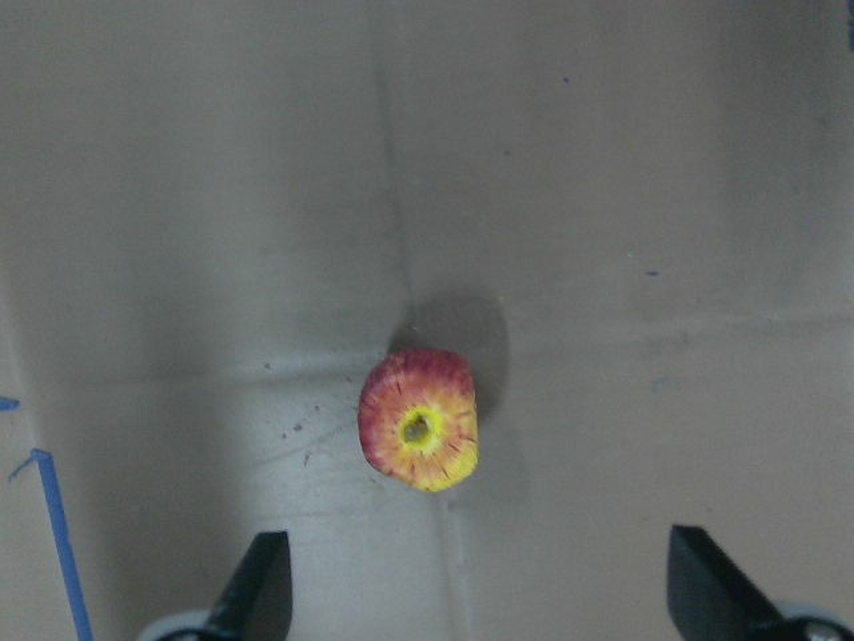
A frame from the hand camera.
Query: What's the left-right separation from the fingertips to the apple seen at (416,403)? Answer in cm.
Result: left by 1.8 centimeters
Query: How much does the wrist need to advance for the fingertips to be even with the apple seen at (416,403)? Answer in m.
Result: about 0.134 meters
